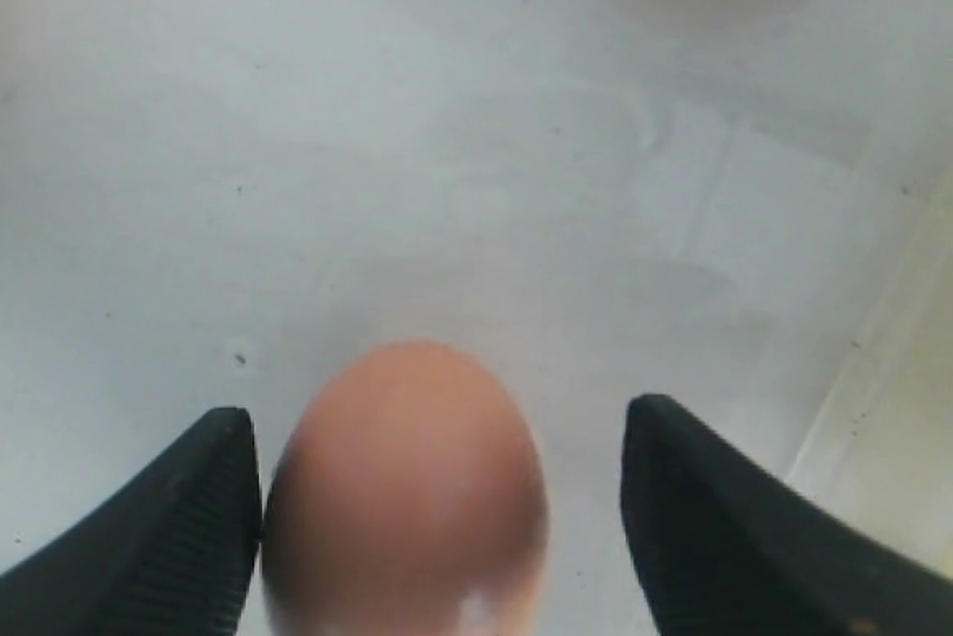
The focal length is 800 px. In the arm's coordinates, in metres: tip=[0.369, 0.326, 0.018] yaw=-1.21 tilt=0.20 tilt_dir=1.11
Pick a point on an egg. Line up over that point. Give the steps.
Egg: pixel (404, 542)
Where the gripper would land: (439, 464)
Offset right in the picture ≈ -0.002 m
Offset up in the picture ≈ 0.001 m
Picture right, in the arm's axes = (cos(yaw), sin(yaw)) = (cos(-1.21), sin(-1.21)) = (0.353, -0.936)
Picture up, in the arm's axes = (-sin(yaw), cos(yaw)) = (0.936, 0.353)
Move = offset right × picture right + offset up × picture up = -0.002 × (0.353, -0.936) + 0.001 × (0.936, 0.353) = (0.000, 0.002) m
New position = tip + move = (0.369, 0.326) + (0.000, 0.002) = (0.369, 0.328) m
Distance to move = √(0.000² + 0.002²) = 0.002 m
Lined up already (within 0.02 m)? 0.002 < 0.02, so yes
